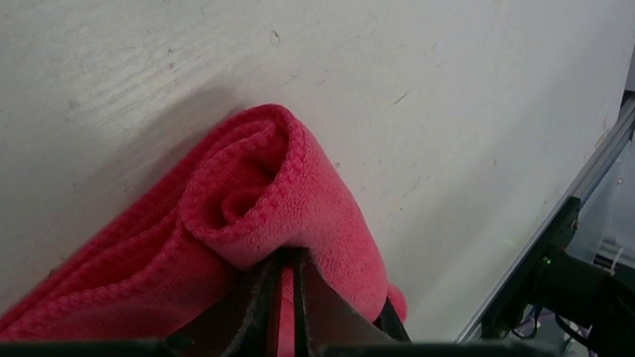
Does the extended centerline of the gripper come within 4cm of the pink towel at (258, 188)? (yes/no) Yes.
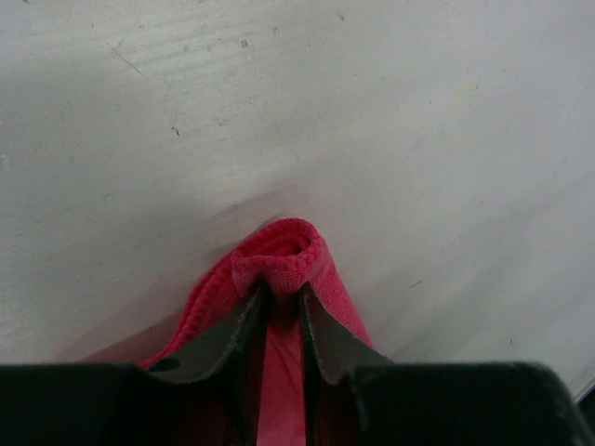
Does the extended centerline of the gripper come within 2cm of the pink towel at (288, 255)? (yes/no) Yes.
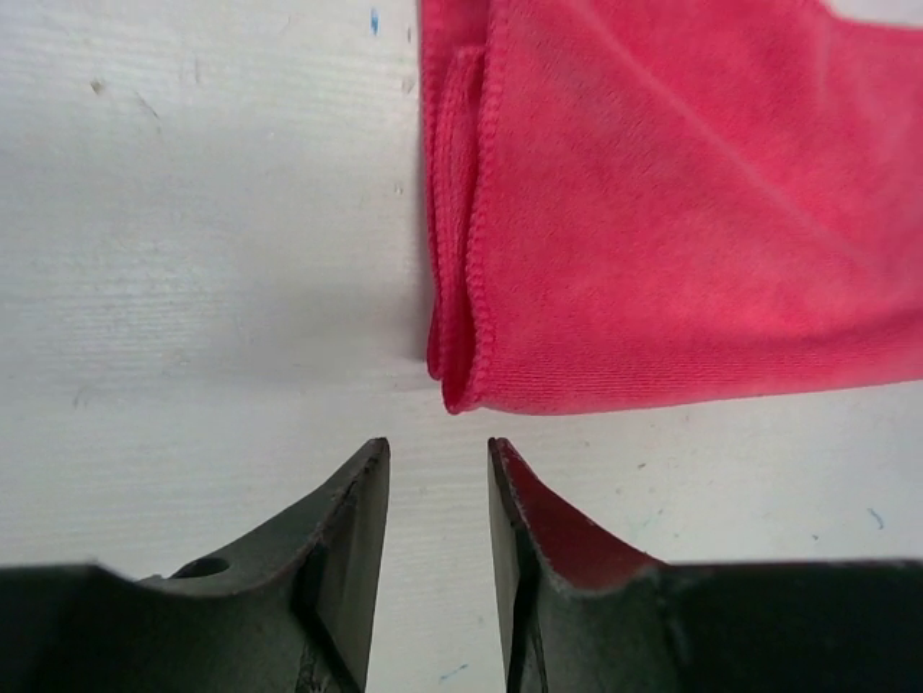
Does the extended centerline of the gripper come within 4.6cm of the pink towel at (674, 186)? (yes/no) No.
